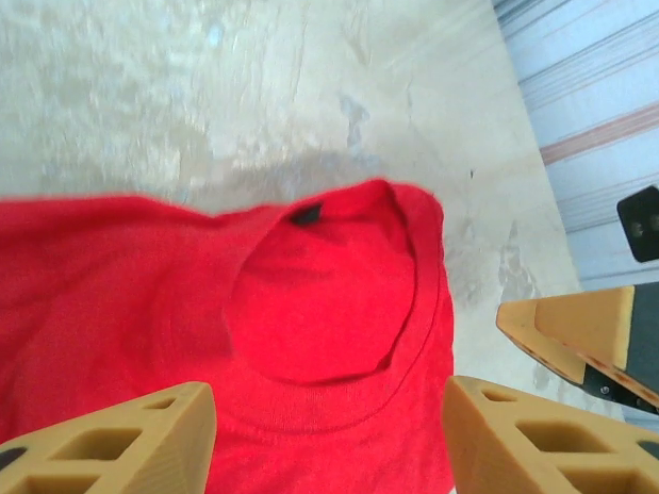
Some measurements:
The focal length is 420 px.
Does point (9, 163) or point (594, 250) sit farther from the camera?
Point (594, 250)
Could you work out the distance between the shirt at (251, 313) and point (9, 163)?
Roughly 118 mm
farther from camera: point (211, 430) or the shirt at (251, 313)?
The shirt at (251, 313)
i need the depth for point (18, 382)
Roughly 137 mm
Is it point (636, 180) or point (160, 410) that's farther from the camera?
Point (636, 180)
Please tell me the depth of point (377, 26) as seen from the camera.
Roughly 359 mm
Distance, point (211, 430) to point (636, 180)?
Roughly 653 mm
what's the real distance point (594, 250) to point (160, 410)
Roughly 673 mm
